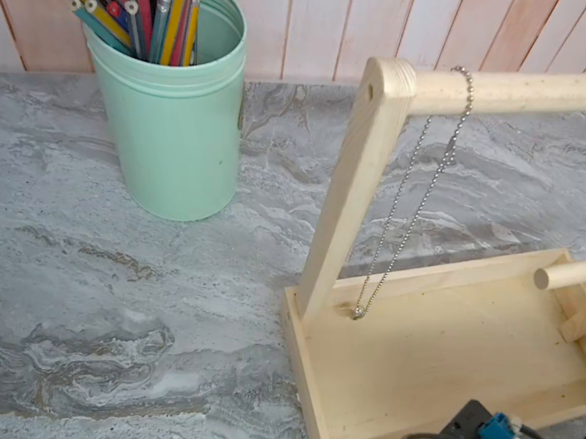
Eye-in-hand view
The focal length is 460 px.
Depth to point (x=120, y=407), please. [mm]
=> Roughly 343 millimetres
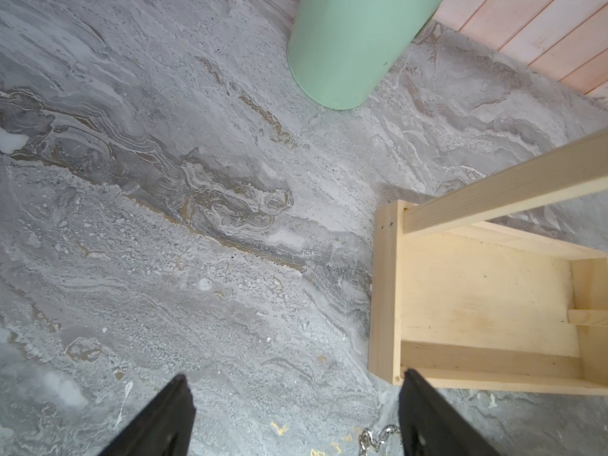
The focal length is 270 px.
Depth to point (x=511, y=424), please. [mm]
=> Roughly 289 millimetres
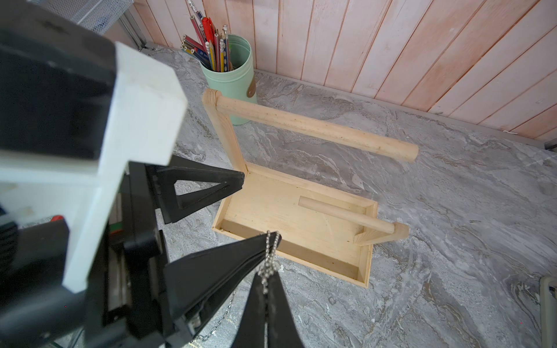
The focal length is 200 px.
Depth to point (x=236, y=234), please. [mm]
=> Roughly 413 millimetres
